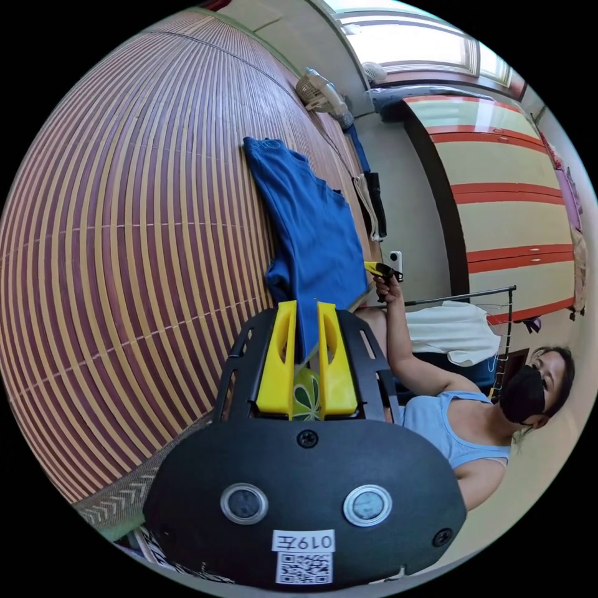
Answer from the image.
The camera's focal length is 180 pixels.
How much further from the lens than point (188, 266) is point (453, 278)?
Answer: 144.1 cm.
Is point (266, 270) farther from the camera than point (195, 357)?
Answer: Yes.
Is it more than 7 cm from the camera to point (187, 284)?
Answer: Yes.
